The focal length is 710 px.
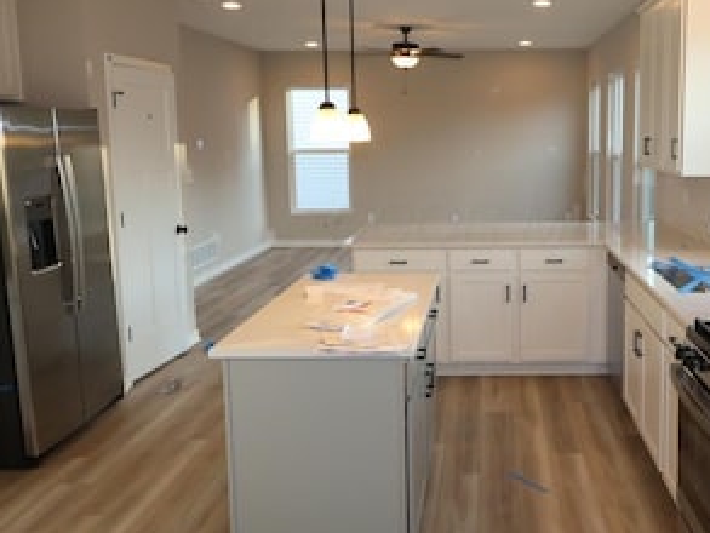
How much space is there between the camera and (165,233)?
5262 mm

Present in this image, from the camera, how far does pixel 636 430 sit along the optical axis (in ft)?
12.0

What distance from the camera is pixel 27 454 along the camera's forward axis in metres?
3.88

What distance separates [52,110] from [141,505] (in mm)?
2002

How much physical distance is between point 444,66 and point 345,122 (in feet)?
21.9

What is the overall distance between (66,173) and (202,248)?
395 cm

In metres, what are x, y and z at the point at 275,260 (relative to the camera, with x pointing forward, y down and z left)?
(9.14, -0.10, 0.92)

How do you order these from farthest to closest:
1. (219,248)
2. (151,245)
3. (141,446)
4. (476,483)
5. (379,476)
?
1. (219,248)
2. (151,245)
3. (141,446)
4. (476,483)
5. (379,476)

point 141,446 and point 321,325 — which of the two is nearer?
point 321,325

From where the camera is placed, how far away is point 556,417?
3.96 m

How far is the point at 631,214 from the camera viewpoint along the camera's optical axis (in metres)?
6.19

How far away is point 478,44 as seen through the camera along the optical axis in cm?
847

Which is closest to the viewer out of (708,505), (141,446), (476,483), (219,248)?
(708,505)

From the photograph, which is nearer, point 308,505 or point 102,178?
point 308,505

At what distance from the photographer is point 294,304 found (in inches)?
122

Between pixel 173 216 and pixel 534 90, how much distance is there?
18.2 ft

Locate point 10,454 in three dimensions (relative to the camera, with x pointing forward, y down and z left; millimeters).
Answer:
(3899, 901, 1629)

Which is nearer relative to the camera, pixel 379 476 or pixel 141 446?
pixel 379 476

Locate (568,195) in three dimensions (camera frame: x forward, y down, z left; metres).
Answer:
(9.21, -0.98, -2.92)

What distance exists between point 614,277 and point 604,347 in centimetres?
55

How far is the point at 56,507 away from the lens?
349 cm

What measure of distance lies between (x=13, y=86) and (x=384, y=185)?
5.74m

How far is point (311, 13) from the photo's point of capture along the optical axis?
636 cm
